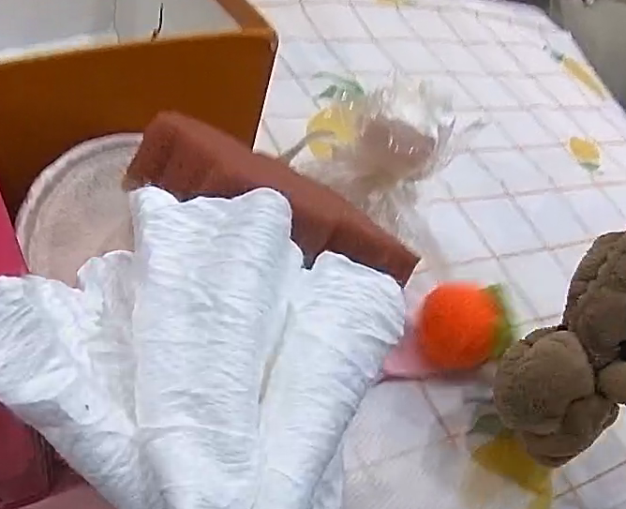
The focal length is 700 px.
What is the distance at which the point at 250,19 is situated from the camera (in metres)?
0.313

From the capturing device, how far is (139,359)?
12.1 cm

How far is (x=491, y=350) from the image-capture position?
317 millimetres

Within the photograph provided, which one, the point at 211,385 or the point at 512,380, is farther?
the point at 512,380

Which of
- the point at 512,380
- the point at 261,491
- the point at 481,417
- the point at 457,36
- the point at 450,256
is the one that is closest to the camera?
the point at 261,491

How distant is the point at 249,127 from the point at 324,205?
0.305 ft

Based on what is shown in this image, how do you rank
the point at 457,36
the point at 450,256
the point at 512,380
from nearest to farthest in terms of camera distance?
1. the point at 512,380
2. the point at 450,256
3. the point at 457,36

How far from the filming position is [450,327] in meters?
0.315

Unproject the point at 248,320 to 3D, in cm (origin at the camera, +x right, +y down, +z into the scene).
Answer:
(-1.2, 1.2, 12.7)

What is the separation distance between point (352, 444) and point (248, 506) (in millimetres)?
190

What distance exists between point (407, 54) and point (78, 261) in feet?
1.236

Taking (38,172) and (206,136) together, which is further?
(38,172)

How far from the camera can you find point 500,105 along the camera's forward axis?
0.541m

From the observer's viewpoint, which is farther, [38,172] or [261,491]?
[38,172]

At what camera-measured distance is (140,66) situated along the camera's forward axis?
267mm

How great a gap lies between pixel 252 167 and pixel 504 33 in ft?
1.621

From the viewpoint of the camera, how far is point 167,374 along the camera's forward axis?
11.9cm

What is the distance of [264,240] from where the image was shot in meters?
0.138

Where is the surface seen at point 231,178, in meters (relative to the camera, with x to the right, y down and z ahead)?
(-0.026, -0.024, 0.221)

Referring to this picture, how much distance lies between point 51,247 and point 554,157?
1.279 feet

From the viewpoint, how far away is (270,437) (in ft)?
0.395

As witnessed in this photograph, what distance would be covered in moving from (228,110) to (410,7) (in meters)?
0.374

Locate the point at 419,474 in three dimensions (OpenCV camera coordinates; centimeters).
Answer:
(4.8, 9.5, 29.5)
